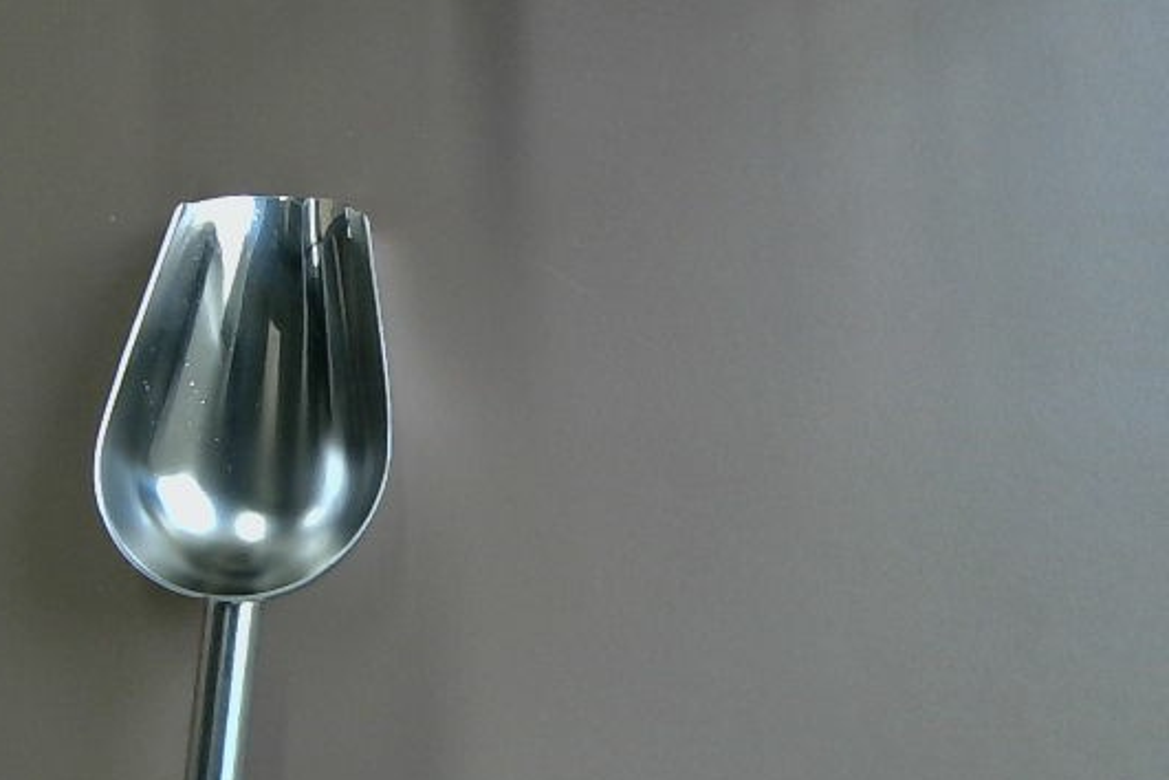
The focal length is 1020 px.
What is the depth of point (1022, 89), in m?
0.362
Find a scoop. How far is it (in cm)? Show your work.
Location: (241, 457)
Endpoints: (96, 503), (316, 576)
Apparent size = sqrt((316 - 96)^2 + (576 - 503)^2) = 232 px
True size: about 7.4 cm
Depth = focal length * true size / apparent size = 1020 * 7.4 / 232 = 32.5 cm
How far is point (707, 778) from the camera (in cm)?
34.8
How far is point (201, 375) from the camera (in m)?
0.348
